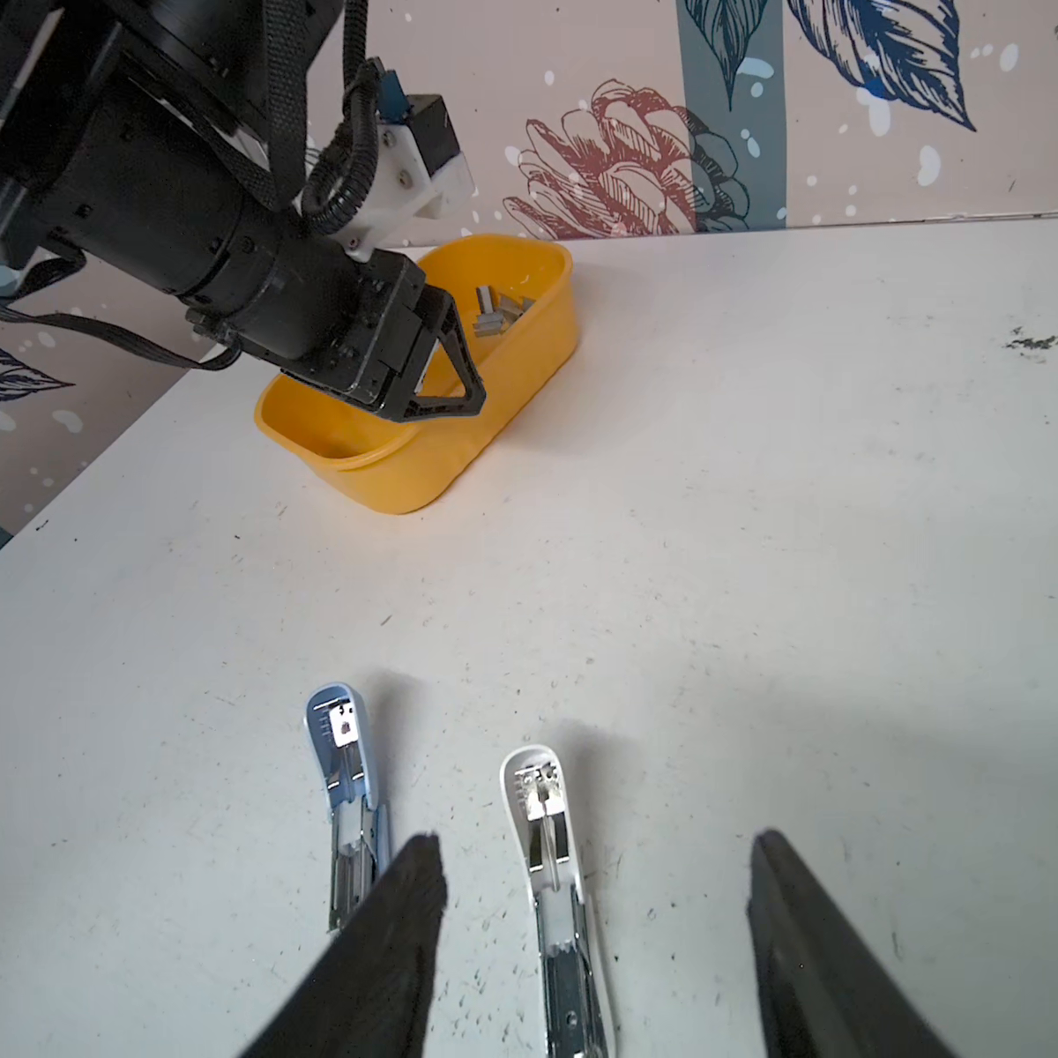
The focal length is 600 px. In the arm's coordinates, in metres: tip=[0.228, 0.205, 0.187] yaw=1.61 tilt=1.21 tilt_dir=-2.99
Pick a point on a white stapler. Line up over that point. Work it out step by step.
White stapler: at (551, 853)
Going straight down, the gripper lands at: (715, 987)
Offset right in the picture ≈ -0.061 m
Offset up in the picture ≈ 0.044 m
Picture right, in the arm's axes = (cos(yaw), sin(yaw)) = (cos(1.61), sin(1.61)) = (-0.039, 0.999)
Picture up, in the arm's axes = (-sin(yaw), cos(yaw)) = (-0.999, -0.039)
Move = offset right × picture right + offset up × picture up = -0.061 × (-0.039, 0.999) + 0.044 × (-0.999, -0.039) = (-0.042, -0.063) m
Goal = tip + move = (0.228, 0.205) + (-0.042, -0.063) = (0.186, 0.142) m
Length of the move = √((-0.042)² + (-0.063)²) = 0.076 m
Lined up before moving (within 0.02 m)? 0.076 ≥ 0.02, so no
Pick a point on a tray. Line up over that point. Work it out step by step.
Tray: at (411, 475)
Going straight down, the gripper lands at: (715, 987)
Offset right in the picture ≈ -0.158 m
Offset up in the picture ≈ 0.256 m
Picture right, in the arm's axes = (cos(yaw), sin(yaw)) = (cos(1.61), sin(1.61)) = (-0.039, 0.999)
Picture up, in the arm's axes = (-sin(yaw), cos(yaw)) = (-0.999, -0.039)
Move = offset right × picture right + offset up × picture up = -0.158 × (-0.039, 0.999) + 0.256 × (-0.999, -0.039) = (-0.250, -0.168) m
Goal = tip + move = (0.228, 0.205) + (-0.250, -0.168) = (-0.022, 0.037) m
Length of the move = √((-0.250)² + (-0.168)²) = 0.301 m
Lined up before moving (within 0.02 m)? 0.301 ≥ 0.02, so no
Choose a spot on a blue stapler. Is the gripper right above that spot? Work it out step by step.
Blue stapler: at (348, 778)
Going straight down, the gripper lands at: (715, 987)
Offset right in the picture ≈ -0.163 m
Offset up in the picture ≈ 0.079 m
Picture right, in the arm's axes = (cos(yaw), sin(yaw)) = (cos(1.61), sin(1.61)) = (-0.039, 0.999)
Picture up, in the arm's axes = (-sin(yaw), cos(yaw)) = (-0.999, -0.039)
Move = offset right × picture right + offset up × picture up = -0.163 × (-0.039, 0.999) + 0.079 × (-0.999, -0.039) = (-0.073, -0.166) m
Goal = tip + move = (0.228, 0.205) + (-0.073, -0.166) = (0.155, 0.039) m
Length of the move = √((-0.073)² + (-0.166)²) = 0.181 m
Lined up (within 0.02 m)? 0.181 ≥ 0.02, so no
